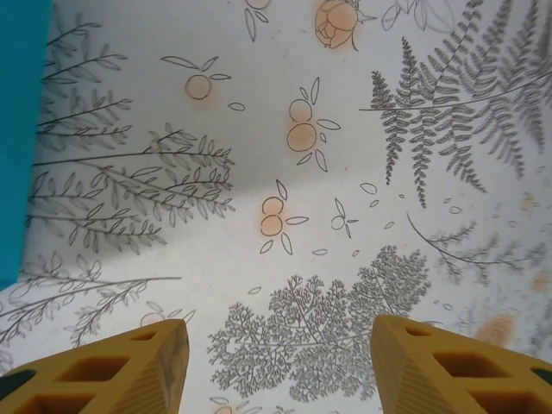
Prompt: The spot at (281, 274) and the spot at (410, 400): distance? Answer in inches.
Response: They're about 3.2 in apart.

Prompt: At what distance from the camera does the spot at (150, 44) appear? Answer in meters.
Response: Looks like 0.105 m.

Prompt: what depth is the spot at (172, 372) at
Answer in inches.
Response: Close to 3.2 in.

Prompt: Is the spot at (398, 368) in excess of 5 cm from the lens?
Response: Yes

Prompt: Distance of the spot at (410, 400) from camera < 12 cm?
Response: Yes

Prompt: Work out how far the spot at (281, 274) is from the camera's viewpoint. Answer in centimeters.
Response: Around 14.5 cm.

